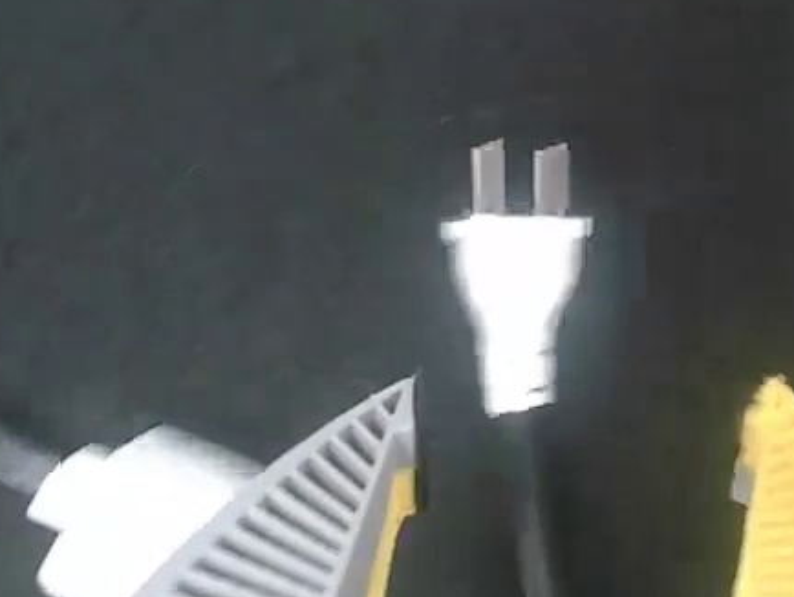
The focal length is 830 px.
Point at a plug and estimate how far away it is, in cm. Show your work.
Location: (515, 260)
Edge pixels: (459, 289), (581, 258)
Size in the image = √((581 − 459)² + (289 − 258)²) = 126 px
Actual size ≈ 2.8 cm
Distance = focal length × actual size ÷ size in the image = 830 × 2.8 ÷ 126 = 18.4 cm
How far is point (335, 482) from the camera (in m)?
0.102
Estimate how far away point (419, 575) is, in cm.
18.7
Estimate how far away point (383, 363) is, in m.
0.180
